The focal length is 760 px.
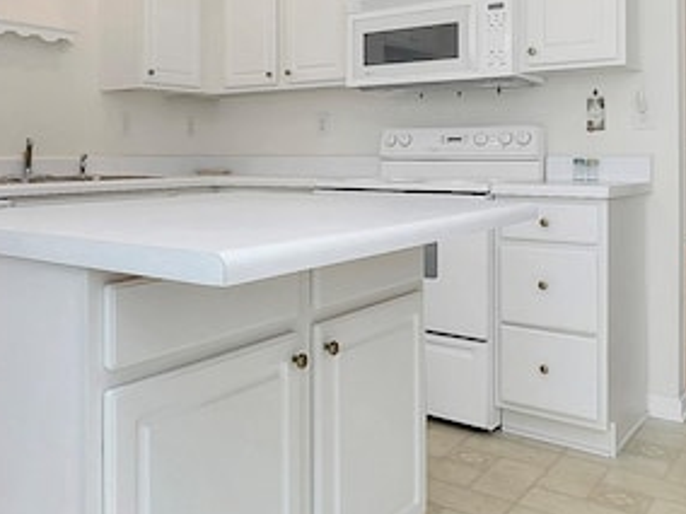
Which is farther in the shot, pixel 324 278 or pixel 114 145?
pixel 114 145

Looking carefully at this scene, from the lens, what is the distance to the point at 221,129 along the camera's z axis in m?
4.51

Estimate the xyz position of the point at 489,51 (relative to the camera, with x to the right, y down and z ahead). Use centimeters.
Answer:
(60, -87, 320)

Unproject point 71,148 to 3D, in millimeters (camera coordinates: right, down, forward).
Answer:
(-1397, -555, 3694)

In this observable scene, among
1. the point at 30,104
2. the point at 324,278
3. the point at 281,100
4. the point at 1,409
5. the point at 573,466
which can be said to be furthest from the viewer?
the point at 281,100

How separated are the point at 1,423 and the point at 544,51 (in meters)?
2.60

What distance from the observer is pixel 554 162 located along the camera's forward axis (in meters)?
3.44

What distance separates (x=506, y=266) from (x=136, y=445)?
6.76 ft

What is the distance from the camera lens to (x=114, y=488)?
1.17 m

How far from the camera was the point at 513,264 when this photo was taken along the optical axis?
9.83 ft

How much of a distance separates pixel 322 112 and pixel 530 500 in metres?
2.32

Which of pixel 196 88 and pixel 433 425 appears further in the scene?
pixel 196 88

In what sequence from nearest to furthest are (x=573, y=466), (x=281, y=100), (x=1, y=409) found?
1. (x=1, y=409)
2. (x=573, y=466)
3. (x=281, y=100)

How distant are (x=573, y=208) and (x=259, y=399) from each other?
1.77 meters

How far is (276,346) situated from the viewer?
1.48 metres

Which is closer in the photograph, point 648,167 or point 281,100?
point 648,167

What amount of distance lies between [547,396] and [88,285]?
2221mm

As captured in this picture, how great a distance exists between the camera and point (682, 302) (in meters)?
3.30

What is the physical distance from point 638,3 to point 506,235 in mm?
1114

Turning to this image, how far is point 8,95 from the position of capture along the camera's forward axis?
3352 millimetres

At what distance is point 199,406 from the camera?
4.30 ft

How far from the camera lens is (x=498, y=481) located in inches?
105

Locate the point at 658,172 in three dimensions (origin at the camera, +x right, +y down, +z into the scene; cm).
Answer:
(124, -36, 321)
